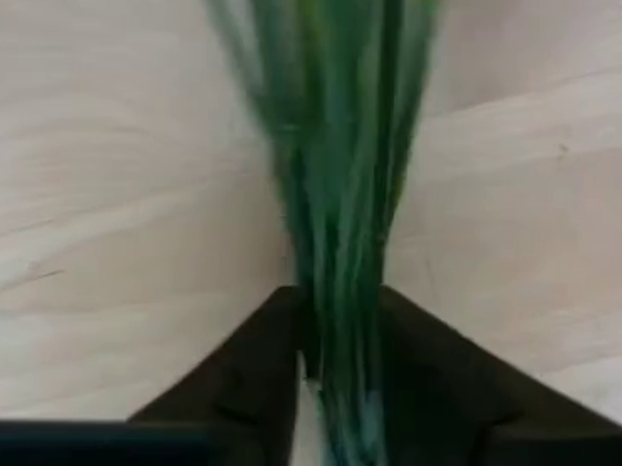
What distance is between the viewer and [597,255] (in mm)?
110

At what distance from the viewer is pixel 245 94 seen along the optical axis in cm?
10.0

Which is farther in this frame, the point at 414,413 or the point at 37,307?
the point at 37,307

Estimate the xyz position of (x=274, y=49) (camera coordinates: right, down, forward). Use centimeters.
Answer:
(-0.7, -3.4, 9.8)

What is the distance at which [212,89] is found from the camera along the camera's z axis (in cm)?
10.1

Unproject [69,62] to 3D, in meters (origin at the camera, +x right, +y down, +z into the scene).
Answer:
(-0.046, -0.033, 0.099)

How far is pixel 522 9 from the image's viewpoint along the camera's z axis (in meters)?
0.104

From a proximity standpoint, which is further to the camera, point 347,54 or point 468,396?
point 347,54

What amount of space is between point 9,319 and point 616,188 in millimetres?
121

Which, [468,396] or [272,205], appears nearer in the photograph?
[468,396]

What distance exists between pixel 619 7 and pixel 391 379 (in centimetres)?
8.2

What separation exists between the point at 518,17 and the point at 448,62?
0.016 metres

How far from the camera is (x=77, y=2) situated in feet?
0.323

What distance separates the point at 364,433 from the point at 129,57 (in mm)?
85

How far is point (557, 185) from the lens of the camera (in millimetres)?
108

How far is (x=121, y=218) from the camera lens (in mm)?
103

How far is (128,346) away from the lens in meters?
0.105

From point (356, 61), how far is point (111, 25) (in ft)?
0.154

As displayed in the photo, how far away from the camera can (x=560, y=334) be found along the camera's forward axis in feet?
0.364

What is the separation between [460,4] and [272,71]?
0.124 feet

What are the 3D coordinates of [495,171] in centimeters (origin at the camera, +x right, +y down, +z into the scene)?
(3.5, -1.2, 10.7)
